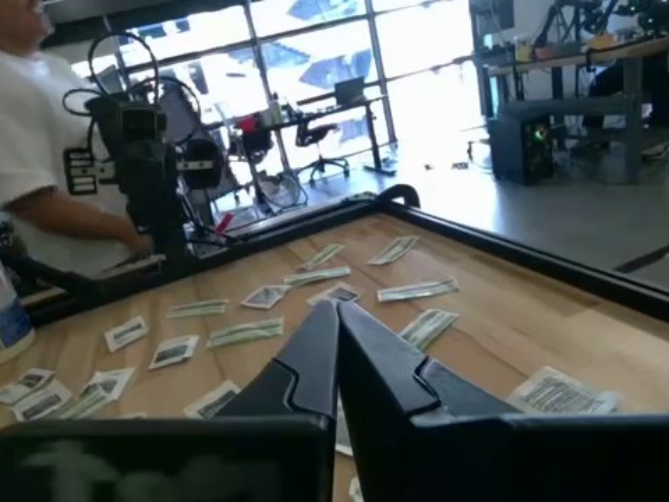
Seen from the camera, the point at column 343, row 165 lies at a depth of 482.6 cm.
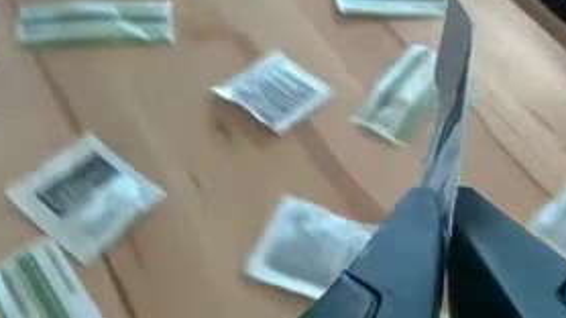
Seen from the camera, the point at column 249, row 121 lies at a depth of 38.9 cm.
